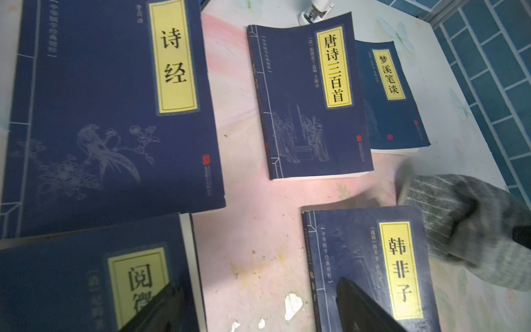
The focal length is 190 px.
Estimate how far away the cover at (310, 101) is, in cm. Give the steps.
True size ≈ 17.7 cm
Endpoints: (299, 26), (321, 176)
Size in the image = √((321 − 299)² + (176 − 26)²) = 152 px
Distance = focal length × true size / size in the image = 190 × 17.7 / 152 = 22.1 cm
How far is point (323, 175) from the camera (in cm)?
20.1
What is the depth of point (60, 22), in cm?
14.0
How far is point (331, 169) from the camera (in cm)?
20.5
